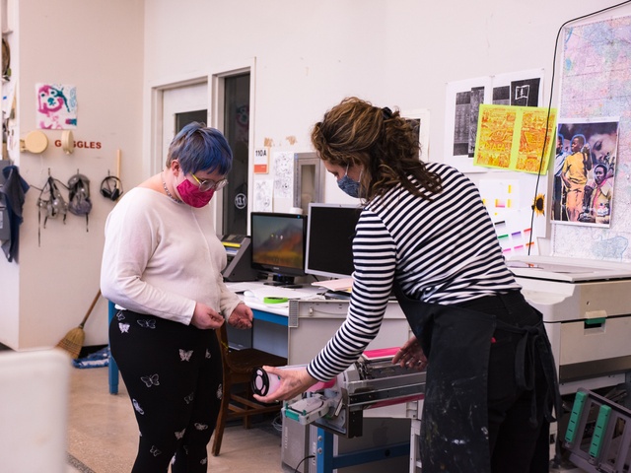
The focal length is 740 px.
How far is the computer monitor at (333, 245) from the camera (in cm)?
359.8
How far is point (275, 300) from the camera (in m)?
3.414
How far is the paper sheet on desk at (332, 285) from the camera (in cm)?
340.0
